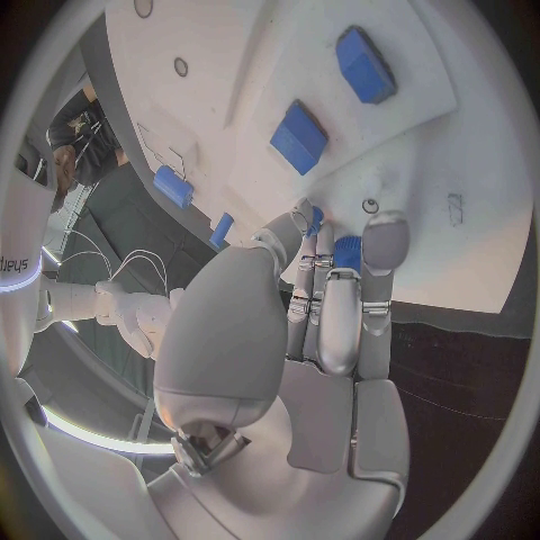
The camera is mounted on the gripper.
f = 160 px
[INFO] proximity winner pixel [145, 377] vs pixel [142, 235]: pixel [145, 377]
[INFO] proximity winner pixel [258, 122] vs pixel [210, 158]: pixel [258, 122]
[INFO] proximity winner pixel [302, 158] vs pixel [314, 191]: pixel [302, 158]
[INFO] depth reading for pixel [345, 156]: 6.4cm
